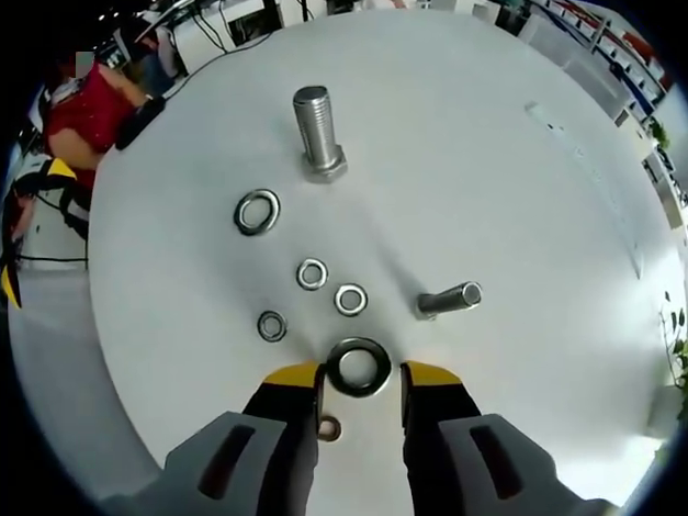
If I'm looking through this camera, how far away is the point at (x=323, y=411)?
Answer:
117 mm
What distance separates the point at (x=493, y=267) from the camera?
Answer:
135 mm
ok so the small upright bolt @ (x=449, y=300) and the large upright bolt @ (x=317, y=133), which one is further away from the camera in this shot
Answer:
the large upright bolt
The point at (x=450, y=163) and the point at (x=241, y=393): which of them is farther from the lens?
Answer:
the point at (x=450, y=163)
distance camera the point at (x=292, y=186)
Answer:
159 mm
